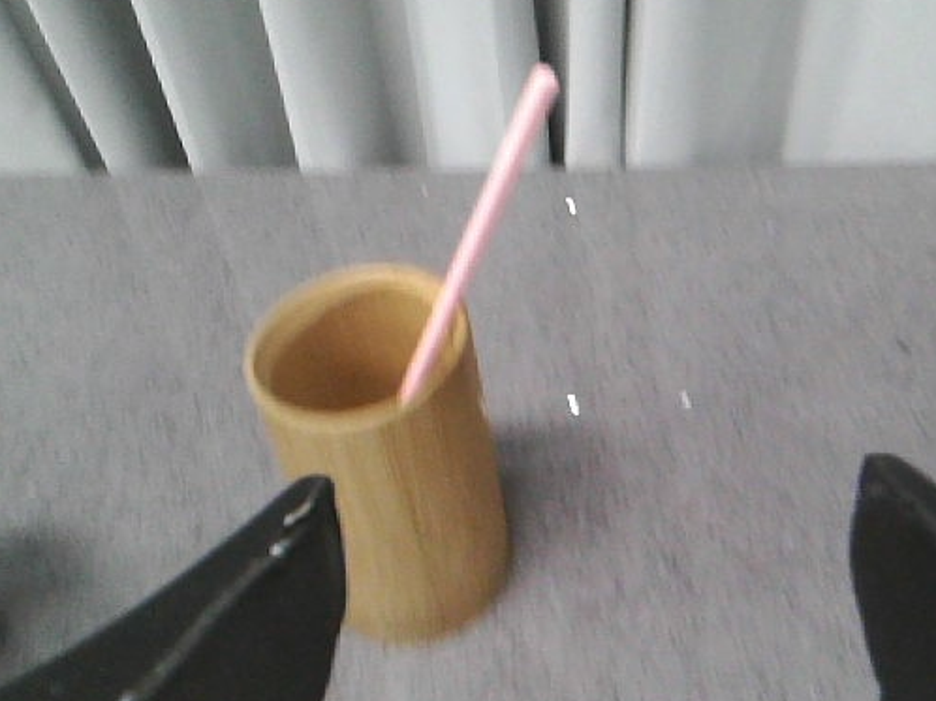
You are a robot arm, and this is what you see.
Operator: Compute the left/right, up/down and forward/back components of the move to the pink chopstick, in the hand frame. (Unit: cm) Tell me briefly.
Robot: Should be 2.0 cm to the left, 2.2 cm up and 20.4 cm forward.
